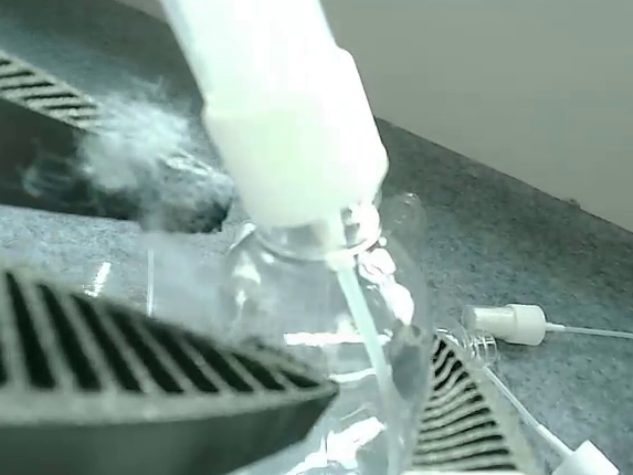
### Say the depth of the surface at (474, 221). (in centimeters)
~38.9 centimeters

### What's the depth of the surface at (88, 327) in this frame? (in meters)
~0.055 meters

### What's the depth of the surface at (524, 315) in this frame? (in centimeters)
~28.4 centimeters

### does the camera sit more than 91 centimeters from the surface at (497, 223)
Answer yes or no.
no

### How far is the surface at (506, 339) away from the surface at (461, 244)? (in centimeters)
~9.1 centimeters

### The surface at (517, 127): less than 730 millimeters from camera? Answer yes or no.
yes

